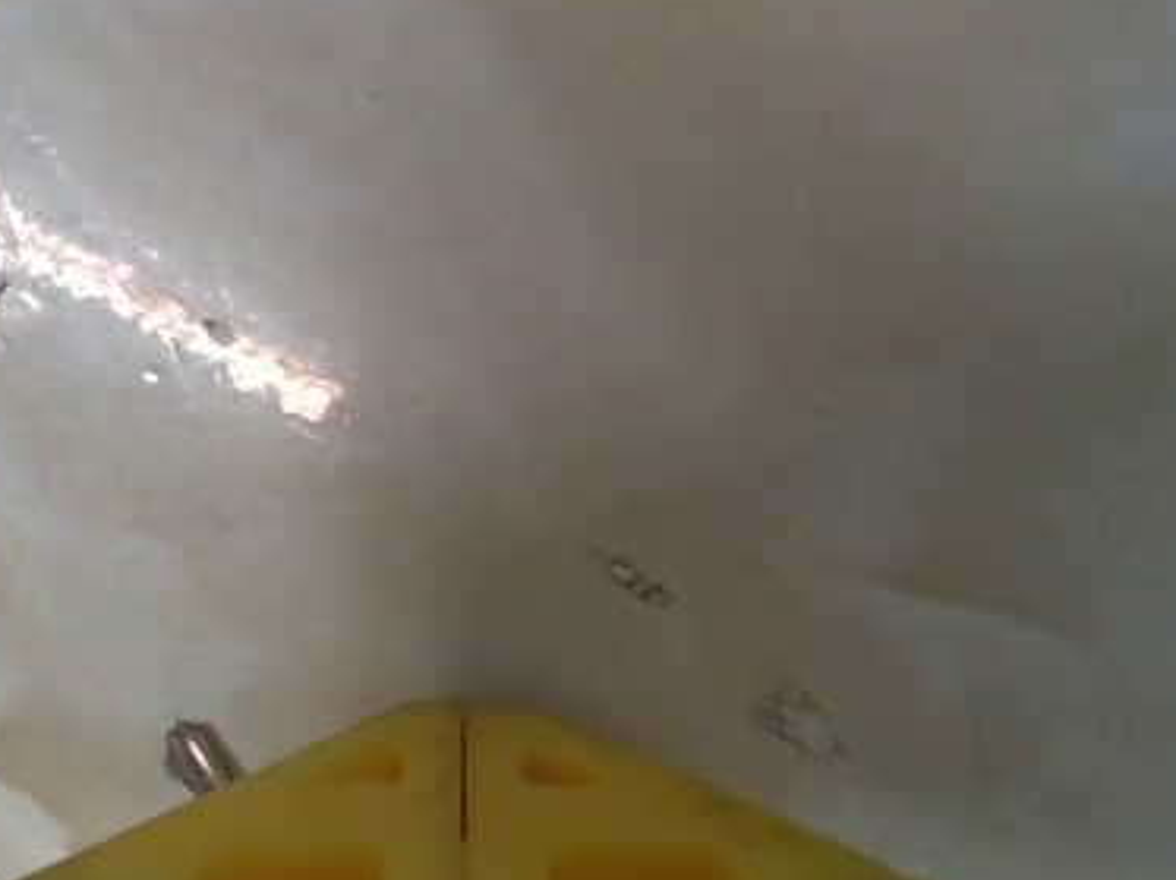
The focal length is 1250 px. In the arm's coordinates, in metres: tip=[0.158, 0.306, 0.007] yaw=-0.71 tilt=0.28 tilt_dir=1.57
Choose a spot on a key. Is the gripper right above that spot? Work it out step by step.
Key: pixel (200, 755)
Going straight down, the gripper lands at: (471, 762)
Error right in the picture ≈ -0.022 m
Error up in the picture ≈ -0.002 m
Picture right, in the arm's axes = (cos(yaw), sin(yaw)) = (cos(-0.71), sin(-0.71)) = (0.758, -0.652)
Picture up, in the arm's axes = (-sin(yaw), cos(yaw)) = (0.652, 0.758)
Move = error right · picture right + error up · picture up = -0.022 · (0.758, -0.652) + (-0.002) · (0.652, 0.758) = (-0.018, 0.013) m
Goal = tip + move = (0.158, 0.306) + (-0.018, 0.013) = (0.140, 0.319) m
Length of the move = √((-0.018)² + 0.013²) = 0.022 m
Lined up (within 0.02 m)? 0.022 ≥ 0.02, so no
